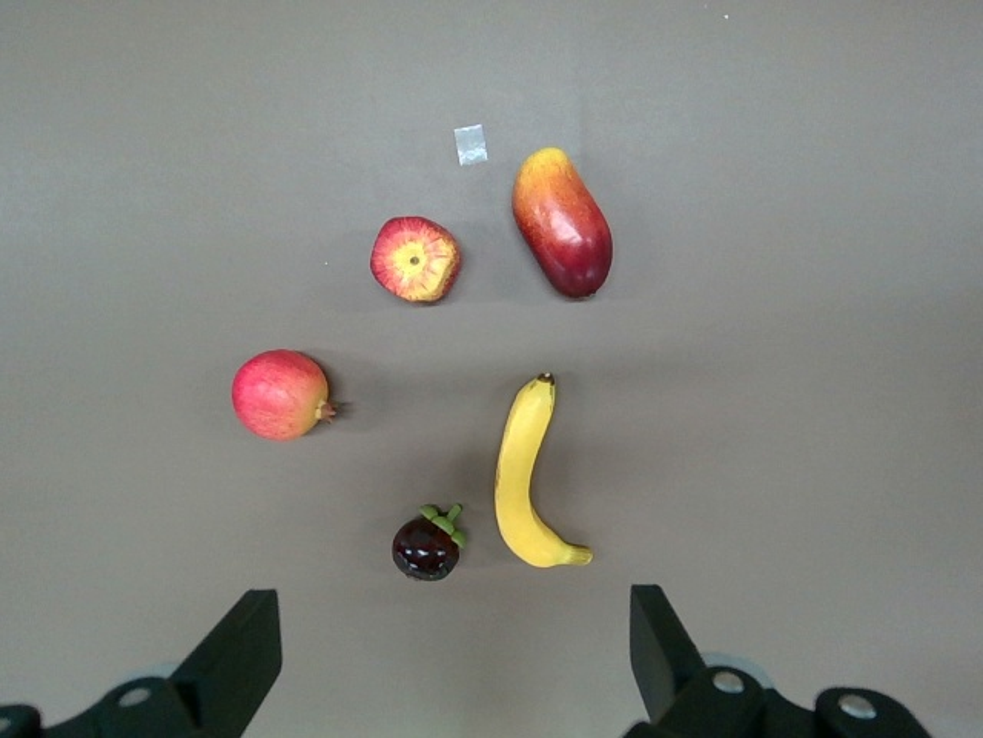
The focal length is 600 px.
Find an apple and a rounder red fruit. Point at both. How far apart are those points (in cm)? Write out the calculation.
Apple: at (415, 262), depth ≈ 46.0 cm
Rounder red fruit: at (278, 388), depth ≈ 48.0 cm
Offset in the image plane ≈ 15.0 cm
Depth offset = 48.0 - 46.0 = 2.0 cm
Distance = sqrt(offset in the image plane^2 + depth offset^2) = sqrt(15.0^2 + 2.0^2) = 15.1 cm
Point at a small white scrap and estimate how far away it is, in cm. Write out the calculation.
Pixel: (472, 152)
Edge pixels: (467, 126), (474, 162)
Size in pixels = sqrt((474 - 467)^2 + (162 - 126)^2) = 37 px
True size ≈ 3.0 cm
Depth = focal length * true size / size in pixels = 600 * 3.0 / 37 = 48.6 cm
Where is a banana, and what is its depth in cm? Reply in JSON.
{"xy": [533, 541], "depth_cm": 53.9}
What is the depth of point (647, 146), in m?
0.495
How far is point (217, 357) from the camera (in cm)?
54.5
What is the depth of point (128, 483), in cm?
57.5
